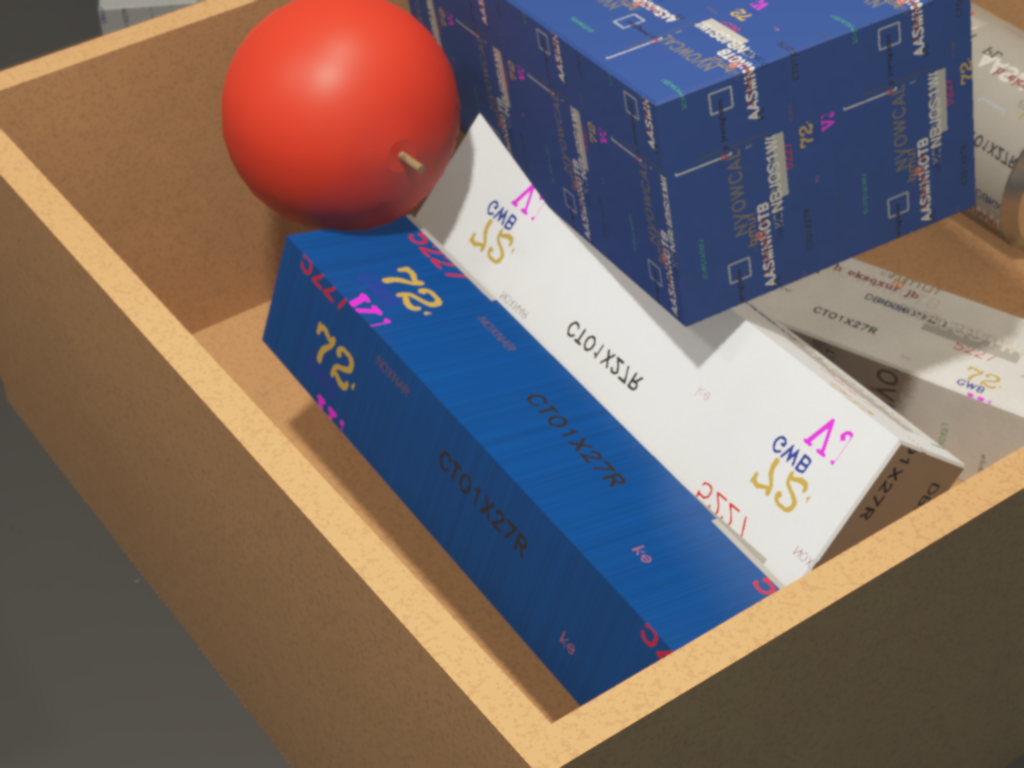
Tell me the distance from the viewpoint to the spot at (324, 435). Around 23.9 in.
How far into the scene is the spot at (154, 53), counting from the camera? Around 22.6 in.
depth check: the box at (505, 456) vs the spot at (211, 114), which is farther The spot at (211, 114).
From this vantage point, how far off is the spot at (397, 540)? Around 22.5 in.
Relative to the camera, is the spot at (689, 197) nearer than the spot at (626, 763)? No.
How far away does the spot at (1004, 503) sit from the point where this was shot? Around 16.5 in.
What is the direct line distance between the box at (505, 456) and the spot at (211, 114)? Around 7.1 in.
